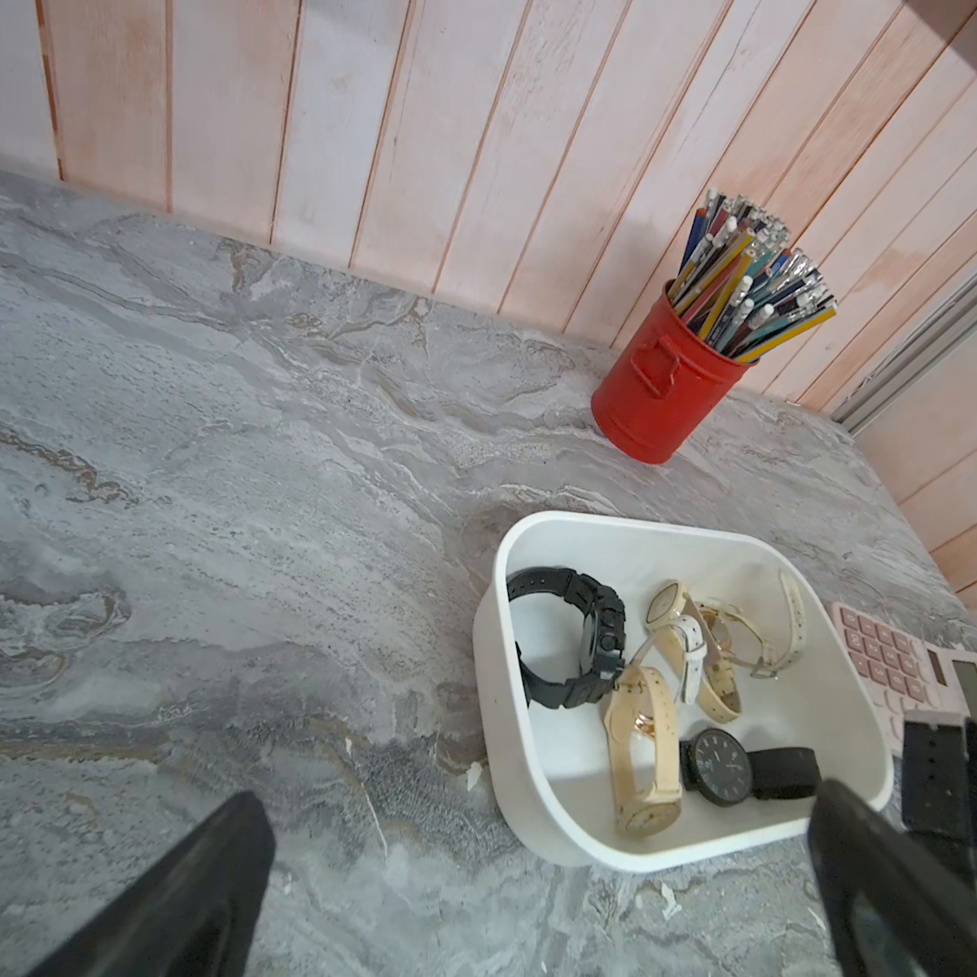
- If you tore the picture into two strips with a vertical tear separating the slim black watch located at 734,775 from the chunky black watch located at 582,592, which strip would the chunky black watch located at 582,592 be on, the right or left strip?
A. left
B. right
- A
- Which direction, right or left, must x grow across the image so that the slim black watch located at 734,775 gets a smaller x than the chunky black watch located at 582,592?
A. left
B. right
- A
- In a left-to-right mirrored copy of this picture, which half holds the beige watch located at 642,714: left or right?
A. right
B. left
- B
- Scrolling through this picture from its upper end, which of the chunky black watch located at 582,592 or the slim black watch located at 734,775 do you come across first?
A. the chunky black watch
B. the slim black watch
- A
